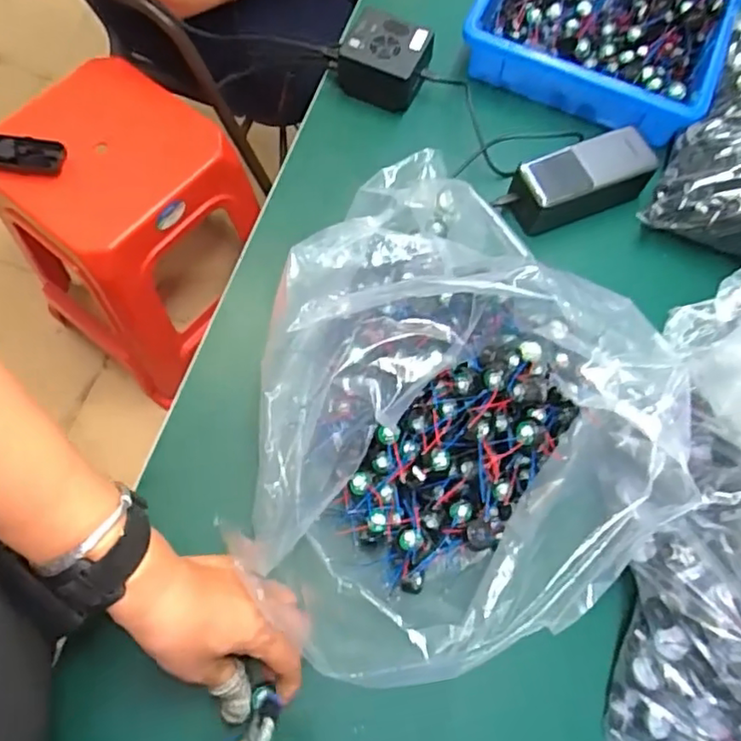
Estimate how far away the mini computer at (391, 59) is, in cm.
62.9
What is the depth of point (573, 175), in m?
0.56
